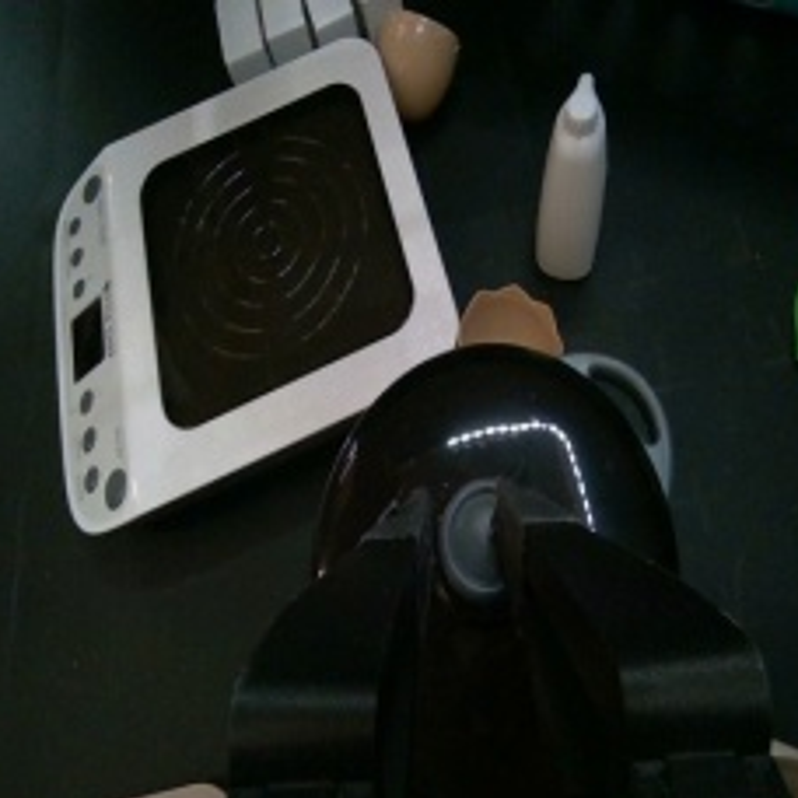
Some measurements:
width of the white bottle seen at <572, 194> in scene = 2.5 cm
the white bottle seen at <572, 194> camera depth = 23.2 cm
